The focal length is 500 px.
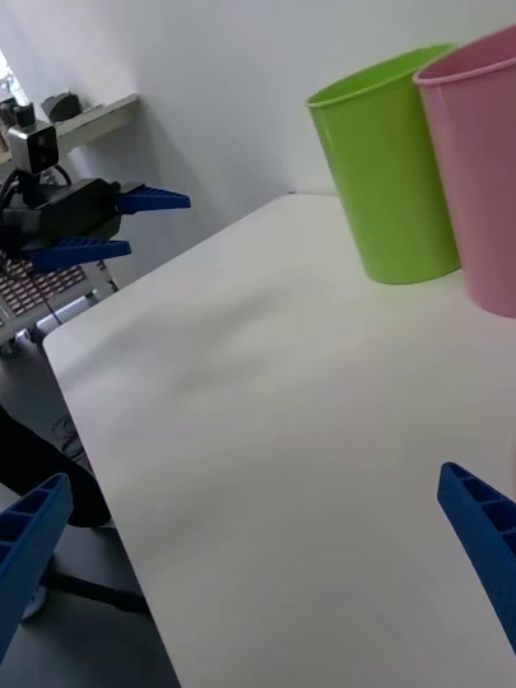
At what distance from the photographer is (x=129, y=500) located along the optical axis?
46.5cm

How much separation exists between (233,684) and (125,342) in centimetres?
55.6

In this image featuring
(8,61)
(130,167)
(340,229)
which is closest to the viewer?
(340,229)

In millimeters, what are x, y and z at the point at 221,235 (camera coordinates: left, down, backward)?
(78, -228, -1049)

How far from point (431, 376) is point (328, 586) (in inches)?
8.26

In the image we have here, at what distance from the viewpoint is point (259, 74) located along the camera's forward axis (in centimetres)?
95.1

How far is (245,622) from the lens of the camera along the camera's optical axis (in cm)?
32.2

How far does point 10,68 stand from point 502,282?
295.8 cm

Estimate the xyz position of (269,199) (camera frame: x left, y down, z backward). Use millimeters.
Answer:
(-27, -346, -1197)

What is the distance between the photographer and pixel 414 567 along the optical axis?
0.31 m

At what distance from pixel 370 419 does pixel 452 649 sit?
0.19 metres

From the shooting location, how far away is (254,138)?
43.02 inches

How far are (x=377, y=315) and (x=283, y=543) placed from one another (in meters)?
0.29

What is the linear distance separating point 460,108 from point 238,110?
0.79 meters

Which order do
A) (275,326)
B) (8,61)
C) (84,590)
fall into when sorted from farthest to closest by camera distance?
(8,61) > (84,590) > (275,326)

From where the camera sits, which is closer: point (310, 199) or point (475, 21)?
point (475, 21)

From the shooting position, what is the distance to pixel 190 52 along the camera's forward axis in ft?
3.61

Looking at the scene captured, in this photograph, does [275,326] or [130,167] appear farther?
[130,167]

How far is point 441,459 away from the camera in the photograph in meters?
0.37

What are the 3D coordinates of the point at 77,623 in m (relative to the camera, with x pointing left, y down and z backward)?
(0.489, 0.757, -1.338)

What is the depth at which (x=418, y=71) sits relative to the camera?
1.458ft

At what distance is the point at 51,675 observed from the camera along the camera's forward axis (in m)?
1.24

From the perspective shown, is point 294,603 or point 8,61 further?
point 8,61
